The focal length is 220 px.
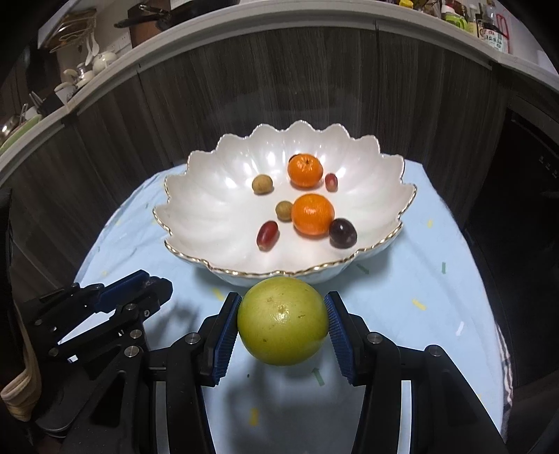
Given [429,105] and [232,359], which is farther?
[429,105]

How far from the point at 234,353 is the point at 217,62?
0.55 meters

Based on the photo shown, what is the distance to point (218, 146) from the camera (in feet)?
0.98

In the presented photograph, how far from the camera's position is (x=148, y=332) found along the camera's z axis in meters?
0.18

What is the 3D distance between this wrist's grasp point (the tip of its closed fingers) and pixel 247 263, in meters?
0.09

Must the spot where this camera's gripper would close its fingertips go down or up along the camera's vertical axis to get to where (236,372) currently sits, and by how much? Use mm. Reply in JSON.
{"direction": "down", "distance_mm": 71}

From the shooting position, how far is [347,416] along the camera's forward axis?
0.12 meters

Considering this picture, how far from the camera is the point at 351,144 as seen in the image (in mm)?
276

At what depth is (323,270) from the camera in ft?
0.43

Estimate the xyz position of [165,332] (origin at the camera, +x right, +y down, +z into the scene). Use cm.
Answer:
(-11.5, 9.1, 17.6)

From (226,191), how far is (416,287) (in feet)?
0.89

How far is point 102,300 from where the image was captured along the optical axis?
10.7 centimetres

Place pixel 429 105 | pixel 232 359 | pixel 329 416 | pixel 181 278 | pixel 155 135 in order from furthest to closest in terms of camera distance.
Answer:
pixel 155 135, pixel 429 105, pixel 181 278, pixel 232 359, pixel 329 416

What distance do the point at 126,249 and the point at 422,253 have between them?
384 mm

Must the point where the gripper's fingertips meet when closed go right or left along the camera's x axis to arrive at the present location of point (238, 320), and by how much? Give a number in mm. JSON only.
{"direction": "left", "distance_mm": 23}

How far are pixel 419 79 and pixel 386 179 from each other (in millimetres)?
375

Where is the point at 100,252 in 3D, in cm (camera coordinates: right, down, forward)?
(-29.4, 1.9, 25.7)

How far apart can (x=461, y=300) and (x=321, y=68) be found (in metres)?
0.49

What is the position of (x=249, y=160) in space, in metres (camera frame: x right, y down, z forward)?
(-0.052, -0.124, 0.318)

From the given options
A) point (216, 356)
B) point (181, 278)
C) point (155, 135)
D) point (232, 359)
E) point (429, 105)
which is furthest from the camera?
point (155, 135)

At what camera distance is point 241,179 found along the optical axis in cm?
31.3

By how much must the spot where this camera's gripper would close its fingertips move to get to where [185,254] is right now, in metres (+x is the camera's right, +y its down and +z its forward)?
(-0.080, -0.026, 0.035)

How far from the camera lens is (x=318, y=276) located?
142 millimetres

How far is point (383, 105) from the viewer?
0.40 m

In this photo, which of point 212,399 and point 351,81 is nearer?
point 212,399

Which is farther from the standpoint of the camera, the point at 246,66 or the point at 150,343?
the point at 246,66

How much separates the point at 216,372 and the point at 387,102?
22.20 inches
